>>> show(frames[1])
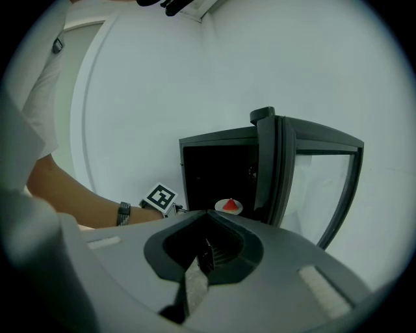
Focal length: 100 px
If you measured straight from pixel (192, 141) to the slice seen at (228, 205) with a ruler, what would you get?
That's roughly 14.2 in.
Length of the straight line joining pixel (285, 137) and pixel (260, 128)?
That's roughly 1.4 in.
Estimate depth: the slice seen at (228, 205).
The camera is 18.7 in from the slice seen at (228, 205).
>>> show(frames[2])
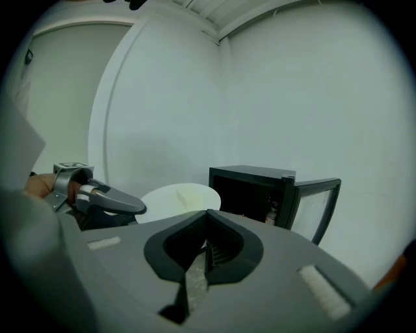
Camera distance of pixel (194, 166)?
Pixel (194, 166) sits about 30.6 in away.
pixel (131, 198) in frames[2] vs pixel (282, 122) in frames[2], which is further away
Pixel (282, 122) in frames[2] is further away.
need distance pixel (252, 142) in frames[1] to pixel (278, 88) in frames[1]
Roughly 20.4 in in a straight line.
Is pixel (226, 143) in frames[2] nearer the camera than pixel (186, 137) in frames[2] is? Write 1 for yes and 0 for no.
0
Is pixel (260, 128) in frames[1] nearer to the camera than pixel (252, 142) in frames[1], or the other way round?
That's pixel (260, 128) in frames[1].
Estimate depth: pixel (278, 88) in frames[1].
14.9 in or so.
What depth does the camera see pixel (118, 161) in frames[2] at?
17.8 in or so.
